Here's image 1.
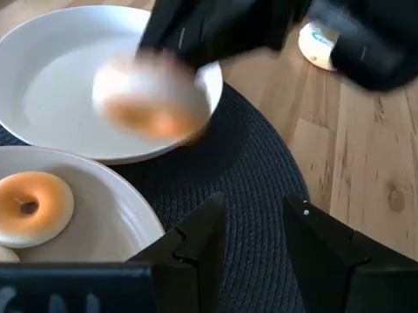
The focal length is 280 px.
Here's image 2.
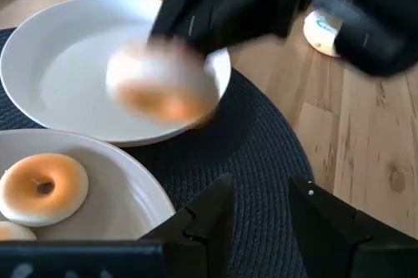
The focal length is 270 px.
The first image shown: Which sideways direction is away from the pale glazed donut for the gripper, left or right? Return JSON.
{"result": "right"}
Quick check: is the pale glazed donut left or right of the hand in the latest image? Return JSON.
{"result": "left"}
